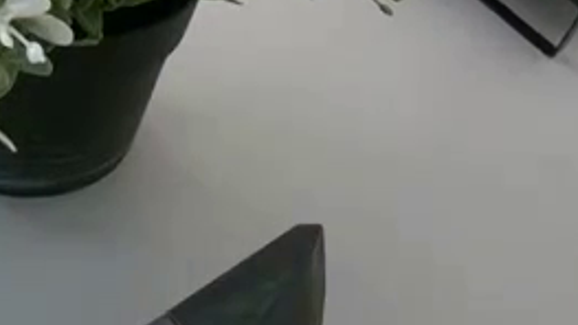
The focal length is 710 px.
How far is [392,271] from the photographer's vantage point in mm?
262

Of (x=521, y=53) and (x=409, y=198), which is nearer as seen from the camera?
(x=409, y=198)

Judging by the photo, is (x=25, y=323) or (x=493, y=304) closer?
(x=25, y=323)

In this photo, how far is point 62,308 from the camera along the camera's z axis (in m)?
0.232

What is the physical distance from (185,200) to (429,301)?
95 mm

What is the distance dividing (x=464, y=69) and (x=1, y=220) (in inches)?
8.26

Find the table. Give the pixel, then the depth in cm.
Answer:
[462, 258], 27.1 cm

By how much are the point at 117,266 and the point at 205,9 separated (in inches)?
5.25

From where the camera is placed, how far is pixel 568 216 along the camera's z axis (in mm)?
294

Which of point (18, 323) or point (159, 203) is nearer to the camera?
point (18, 323)

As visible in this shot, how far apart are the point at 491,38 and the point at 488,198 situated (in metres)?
0.107

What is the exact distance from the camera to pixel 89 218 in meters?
0.252

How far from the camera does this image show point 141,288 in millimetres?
241

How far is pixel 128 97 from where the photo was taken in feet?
0.713

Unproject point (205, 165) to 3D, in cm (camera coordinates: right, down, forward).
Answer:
(-3.0, 0.1, 27.4)

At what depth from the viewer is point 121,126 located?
23.3 centimetres

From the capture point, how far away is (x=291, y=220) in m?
0.267

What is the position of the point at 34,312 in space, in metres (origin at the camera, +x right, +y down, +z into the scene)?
(-0.075, 0.045, 0.230)
